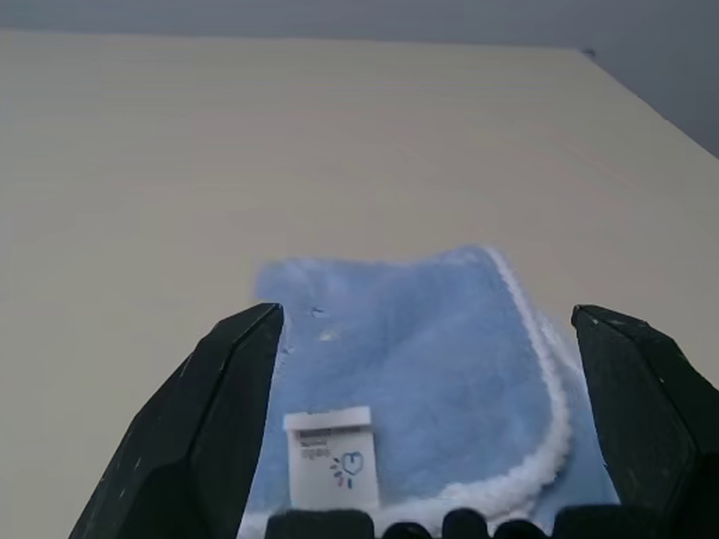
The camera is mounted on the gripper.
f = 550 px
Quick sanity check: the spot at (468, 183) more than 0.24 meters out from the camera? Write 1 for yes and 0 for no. 1
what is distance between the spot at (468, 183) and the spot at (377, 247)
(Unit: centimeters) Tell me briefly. The distance of the spot at (468, 183) from the spot at (377, 247) is about 13.0 centimeters.
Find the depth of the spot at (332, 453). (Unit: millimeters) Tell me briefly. The depth of the spot at (332, 453) is 169 millimeters.
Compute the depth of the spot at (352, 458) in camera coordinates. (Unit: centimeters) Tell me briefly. The camera sees the spot at (352, 458) at a depth of 16.8 centimeters.
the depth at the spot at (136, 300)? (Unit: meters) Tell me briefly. The spot at (136, 300) sits 0.310 meters from the camera.
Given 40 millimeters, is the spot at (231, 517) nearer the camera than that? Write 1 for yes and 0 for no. 0
